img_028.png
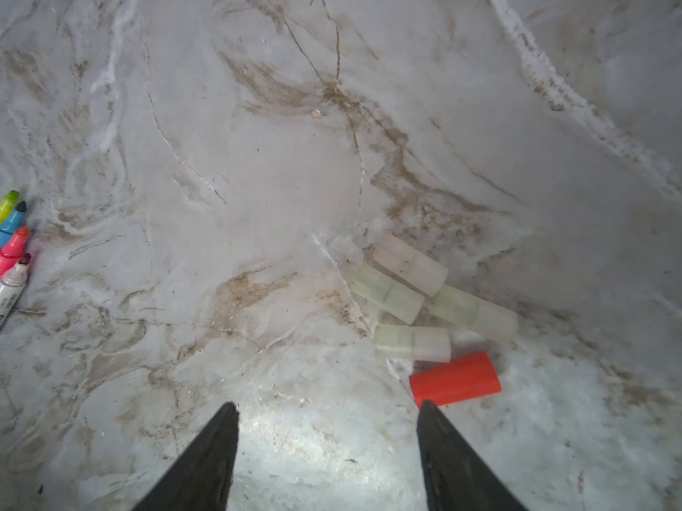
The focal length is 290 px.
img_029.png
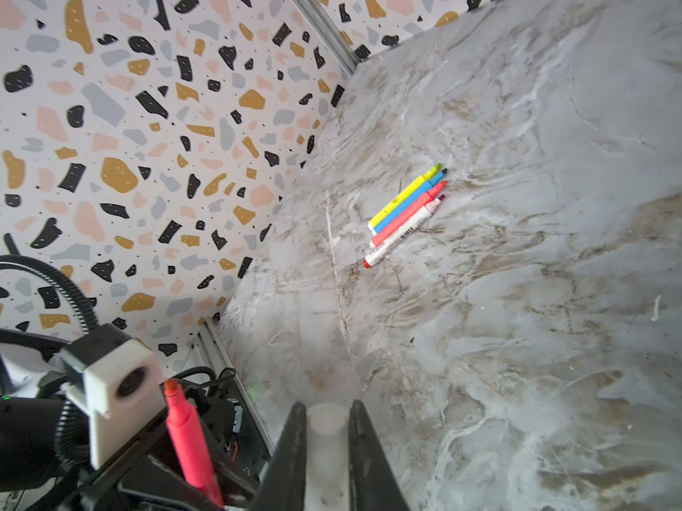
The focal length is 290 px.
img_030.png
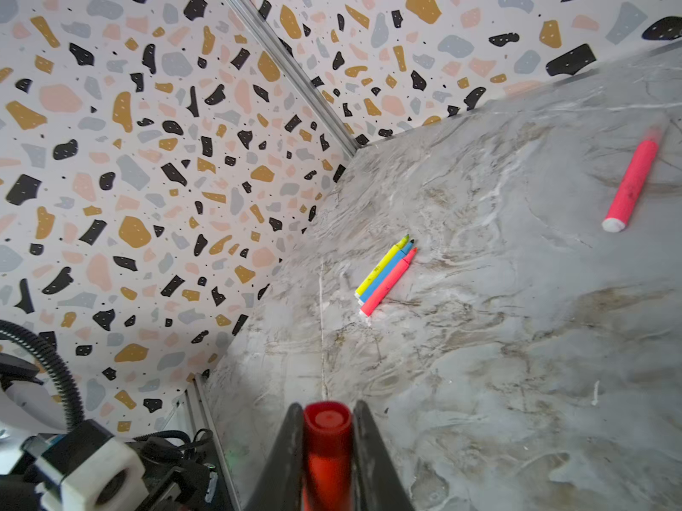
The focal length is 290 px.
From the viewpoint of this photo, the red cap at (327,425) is 79 millimeters away.
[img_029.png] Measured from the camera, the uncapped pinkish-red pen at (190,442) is 166 millimeters away.
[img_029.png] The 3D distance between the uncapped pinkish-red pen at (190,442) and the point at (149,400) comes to 64 millimeters.
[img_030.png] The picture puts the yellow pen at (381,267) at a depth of 448 millimeters.
